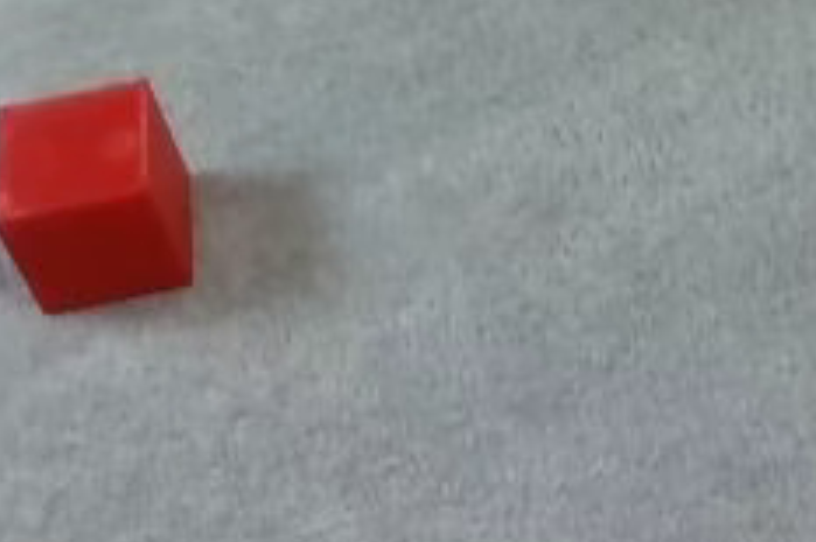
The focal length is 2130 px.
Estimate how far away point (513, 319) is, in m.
0.512
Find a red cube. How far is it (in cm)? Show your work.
Location: (96, 218)
Endpoints: (71, 96), (111, 298)
Size in pixels = sqrt((111 - 71)^2 + (298 - 96)^2) = 206 px
Real size: about 5.1 cm
Distance = focal length * real size / size in pixels = 2130 * 5.1 / 206 = 52.7 cm
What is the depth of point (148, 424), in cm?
50.5
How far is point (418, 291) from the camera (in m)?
0.521
